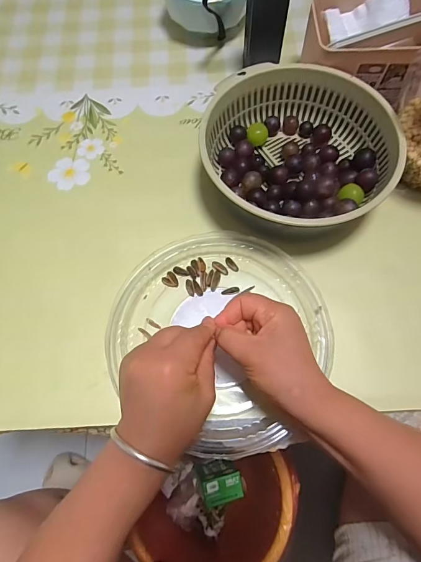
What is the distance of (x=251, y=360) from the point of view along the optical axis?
29.0 cm

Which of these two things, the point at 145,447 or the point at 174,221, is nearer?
the point at 145,447

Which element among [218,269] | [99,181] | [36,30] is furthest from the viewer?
[36,30]

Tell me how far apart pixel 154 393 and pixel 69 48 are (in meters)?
0.59

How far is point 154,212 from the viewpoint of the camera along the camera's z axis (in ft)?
1.50

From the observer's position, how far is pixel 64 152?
0.50m

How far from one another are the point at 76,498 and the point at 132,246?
273 mm

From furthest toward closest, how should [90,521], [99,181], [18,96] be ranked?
[18,96] → [99,181] → [90,521]

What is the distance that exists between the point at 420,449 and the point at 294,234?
0.830 ft

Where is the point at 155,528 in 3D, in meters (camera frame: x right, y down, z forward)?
(-0.093, 0.417, 0.596)

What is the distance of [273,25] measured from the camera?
0.47 meters

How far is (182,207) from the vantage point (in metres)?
0.46

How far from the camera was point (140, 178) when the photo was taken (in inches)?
18.78

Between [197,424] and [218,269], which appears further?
[218,269]

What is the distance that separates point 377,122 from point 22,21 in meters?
0.61

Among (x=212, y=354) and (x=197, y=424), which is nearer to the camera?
(x=197, y=424)

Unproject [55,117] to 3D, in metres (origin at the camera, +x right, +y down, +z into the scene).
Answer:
(-0.229, -0.242, 0.522)

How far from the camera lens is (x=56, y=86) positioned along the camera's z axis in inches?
21.60

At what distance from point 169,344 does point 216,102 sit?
0.982 ft

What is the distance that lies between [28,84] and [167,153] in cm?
26.4

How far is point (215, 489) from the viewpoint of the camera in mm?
567

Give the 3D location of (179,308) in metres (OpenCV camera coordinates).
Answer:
(-0.036, 0.031, 0.406)

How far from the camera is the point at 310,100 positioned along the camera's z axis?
47.3 centimetres
